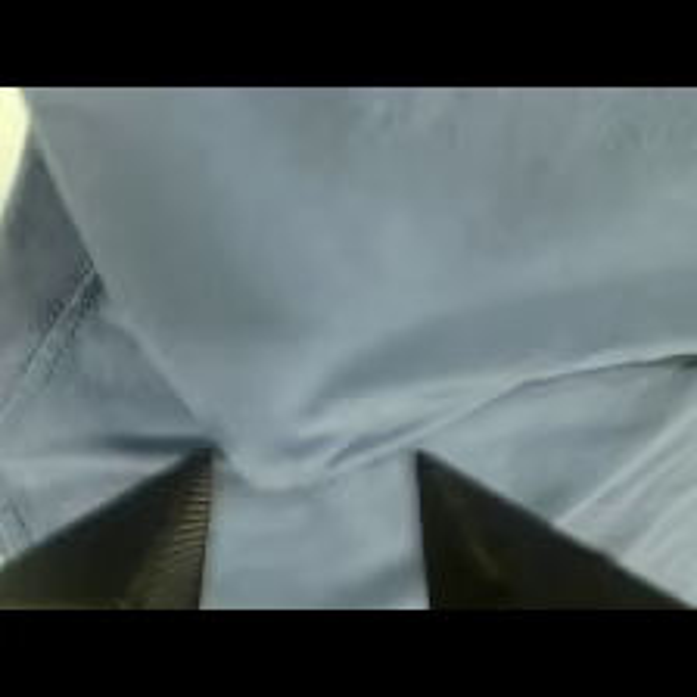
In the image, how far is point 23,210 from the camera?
17.2 centimetres

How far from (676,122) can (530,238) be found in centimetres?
5.4

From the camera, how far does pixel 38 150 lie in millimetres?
169

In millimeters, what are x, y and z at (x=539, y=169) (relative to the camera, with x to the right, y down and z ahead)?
(61, -55, 213)

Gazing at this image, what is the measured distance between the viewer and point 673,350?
0.856 ft

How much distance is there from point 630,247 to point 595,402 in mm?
58

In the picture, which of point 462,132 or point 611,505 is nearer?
point 462,132

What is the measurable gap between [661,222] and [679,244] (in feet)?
0.040

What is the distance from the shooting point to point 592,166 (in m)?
0.218

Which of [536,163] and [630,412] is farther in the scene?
[630,412]

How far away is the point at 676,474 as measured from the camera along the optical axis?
298 mm

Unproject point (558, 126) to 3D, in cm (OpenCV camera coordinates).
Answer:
(6.5, -6.6, 20.9)

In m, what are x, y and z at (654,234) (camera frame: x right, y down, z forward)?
(0.105, -0.040, 0.237)

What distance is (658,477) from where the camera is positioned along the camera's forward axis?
0.295m

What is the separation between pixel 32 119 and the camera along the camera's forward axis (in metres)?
0.164

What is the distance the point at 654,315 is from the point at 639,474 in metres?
0.072

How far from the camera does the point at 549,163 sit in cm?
21.3

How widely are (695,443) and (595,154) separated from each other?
0.446ft

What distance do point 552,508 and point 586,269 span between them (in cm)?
9.8

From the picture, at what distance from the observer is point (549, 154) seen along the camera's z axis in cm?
21.2

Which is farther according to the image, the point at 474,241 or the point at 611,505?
the point at 611,505
